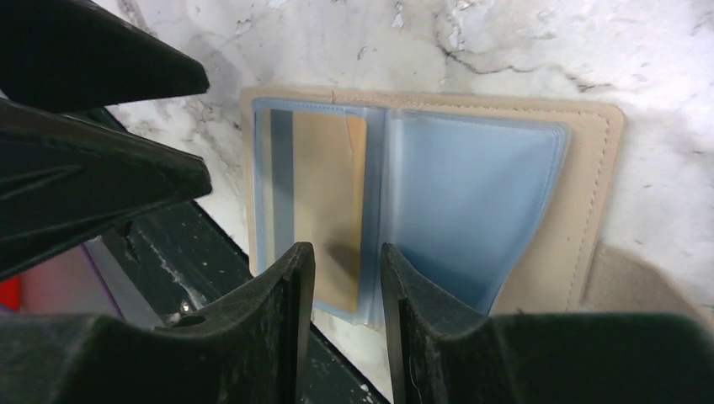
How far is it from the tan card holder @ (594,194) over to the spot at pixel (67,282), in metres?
0.527 m
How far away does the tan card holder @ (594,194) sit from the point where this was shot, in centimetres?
10.9 cm
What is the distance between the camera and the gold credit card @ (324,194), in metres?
0.159 m
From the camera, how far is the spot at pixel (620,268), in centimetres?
10.9 cm
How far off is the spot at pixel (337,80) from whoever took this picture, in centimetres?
15.3 cm
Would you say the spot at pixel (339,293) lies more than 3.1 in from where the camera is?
Yep
